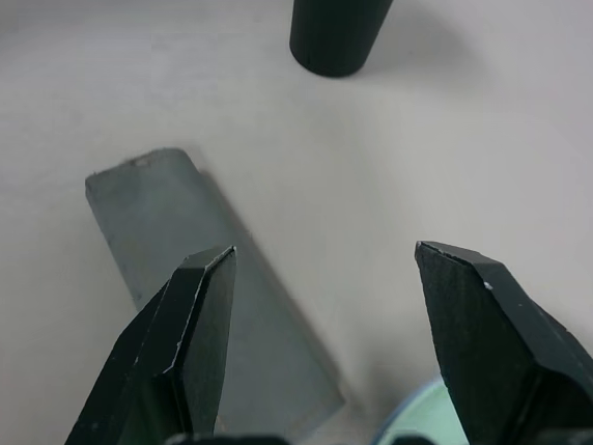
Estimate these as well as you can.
Prompt: Is the camera more than 400 millimeters away from the case seen at column 201, row 216? (yes/no)
Response: No.

Prompt: distance from camera to point column 207, row 238?
Response: Approximately 197 millimeters.

Prompt: quick q: point column 318, row 237 farther from cam than point column 358, row 351? (yes/no)
Response: Yes.

Prompt: Under 500 millimeters from the camera, point column 23, row 219? (yes/no)
Response: Yes.

Prompt: What is the distance between the camera and point column 165, row 199?
Response: Close to 204 millimeters.

